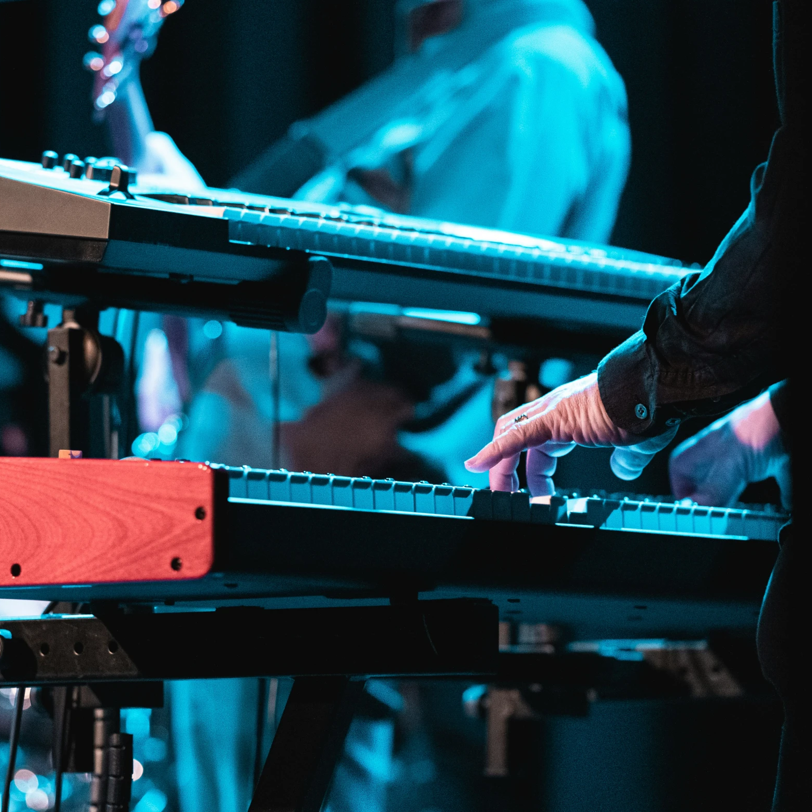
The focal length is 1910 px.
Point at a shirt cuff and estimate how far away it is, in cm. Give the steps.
Location: (631, 389)
Edge pixels: (619, 346), (646, 436)
Apparent size = √((646 − 619)² + (436 − 346)²) = 94 px
Actual size ≈ 8.5 cm
Distance = focal length × actual size ÷ apparent size = 1910 × 8.5 ÷ 94 = 172.7 cm
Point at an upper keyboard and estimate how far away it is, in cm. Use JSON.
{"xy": [233, 239], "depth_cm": 198.7}
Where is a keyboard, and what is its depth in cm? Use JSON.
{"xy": [305, 543], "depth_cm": 156.0}
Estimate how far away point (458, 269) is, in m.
2.149
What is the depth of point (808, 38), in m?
1.250
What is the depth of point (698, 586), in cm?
183.1
